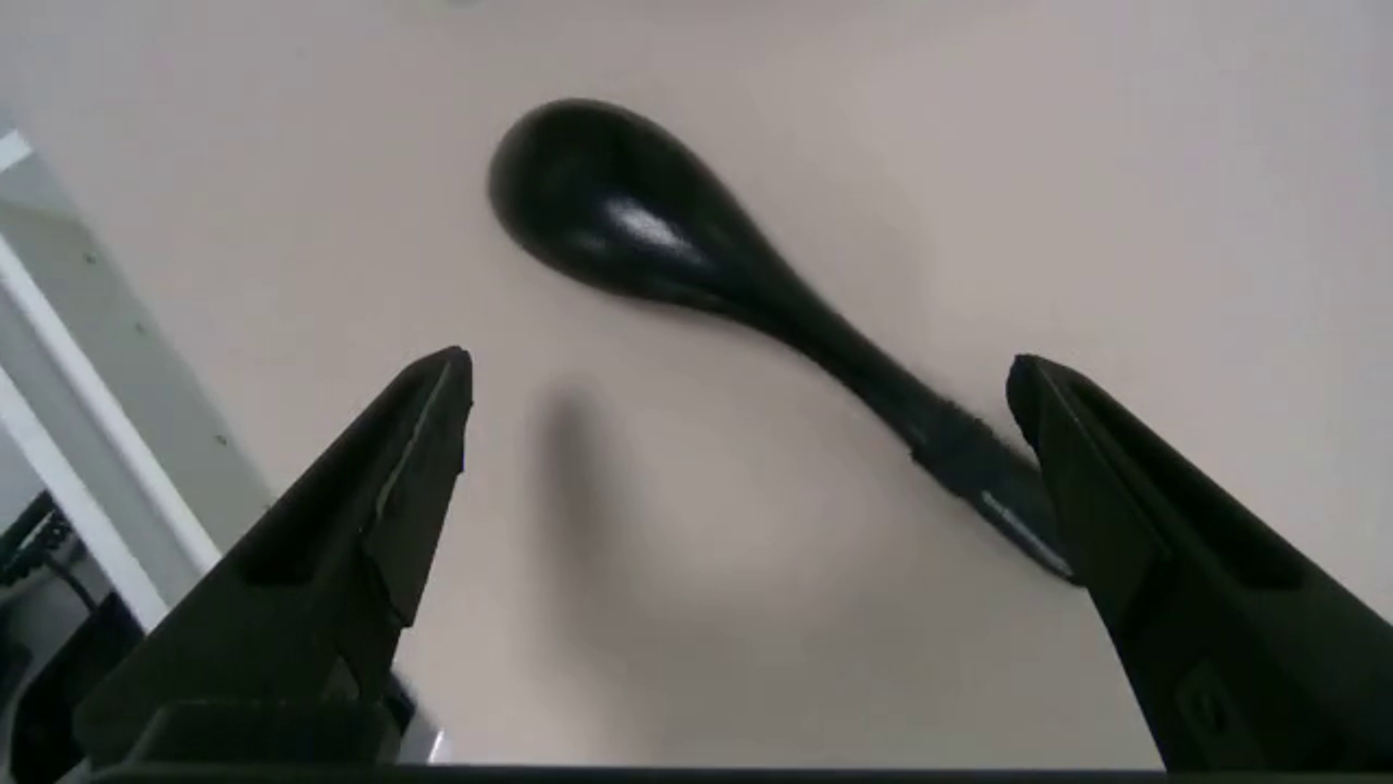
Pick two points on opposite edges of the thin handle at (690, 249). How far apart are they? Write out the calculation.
Real size ≈ 13.4 cm
Edges: (505, 136), (999, 437)
Apparent size = √((999 - 505)² + (437 - 136)²) = 578 px
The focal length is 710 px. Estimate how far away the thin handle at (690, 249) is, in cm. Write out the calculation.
Depth = focal length × real size / apparent size = 710 × 13.4 / 578 = 16.5 cm
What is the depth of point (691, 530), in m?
0.16
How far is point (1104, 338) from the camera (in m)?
0.18
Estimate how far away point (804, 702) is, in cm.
16.0
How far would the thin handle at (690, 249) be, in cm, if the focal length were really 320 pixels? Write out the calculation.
Depth = focal length × real size / apparent size = 320 × 13.4 / 578 = 7.4 cm
